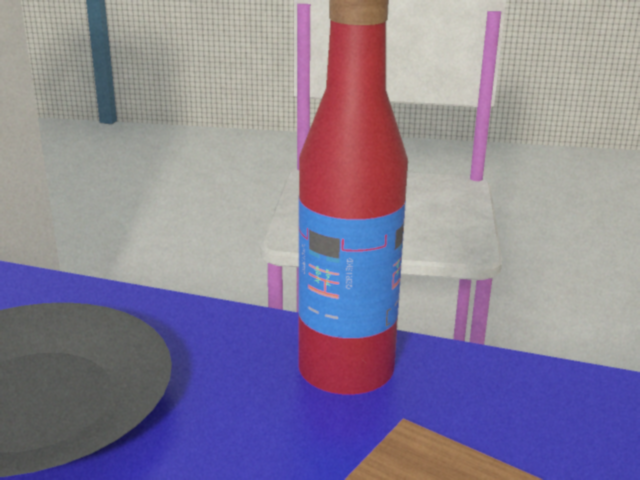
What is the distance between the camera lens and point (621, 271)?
7.911ft

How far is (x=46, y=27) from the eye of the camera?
3345mm

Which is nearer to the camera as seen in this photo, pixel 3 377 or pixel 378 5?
pixel 378 5

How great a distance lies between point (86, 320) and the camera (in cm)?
53.7

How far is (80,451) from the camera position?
423 mm

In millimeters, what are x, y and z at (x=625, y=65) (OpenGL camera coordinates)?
(1146, 655, -3146)

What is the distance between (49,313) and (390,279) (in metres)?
0.226

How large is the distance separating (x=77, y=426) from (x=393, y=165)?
0.735ft

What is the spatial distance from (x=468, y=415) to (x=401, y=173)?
14.6 centimetres

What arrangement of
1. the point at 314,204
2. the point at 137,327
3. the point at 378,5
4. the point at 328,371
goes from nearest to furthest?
the point at 378,5, the point at 314,204, the point at 328,371, the point at 137,327

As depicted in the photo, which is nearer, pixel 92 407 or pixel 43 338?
pixel 92 407

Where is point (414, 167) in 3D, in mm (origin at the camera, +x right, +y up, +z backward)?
(349, 267, -3093)

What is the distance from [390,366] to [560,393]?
0.336ft

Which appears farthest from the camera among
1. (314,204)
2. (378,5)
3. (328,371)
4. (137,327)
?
(137,327)

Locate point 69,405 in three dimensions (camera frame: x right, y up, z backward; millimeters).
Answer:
(-143, -94, -477)

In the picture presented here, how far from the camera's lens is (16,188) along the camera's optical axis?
1676 mm

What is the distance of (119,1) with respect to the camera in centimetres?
326.2

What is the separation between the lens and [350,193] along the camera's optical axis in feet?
1.435

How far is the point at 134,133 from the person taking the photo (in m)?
3.372

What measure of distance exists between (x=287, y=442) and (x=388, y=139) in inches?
6.81

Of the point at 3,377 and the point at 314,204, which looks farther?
the point at 3,377

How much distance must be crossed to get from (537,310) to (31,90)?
136.1cm

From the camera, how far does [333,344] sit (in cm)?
48.2
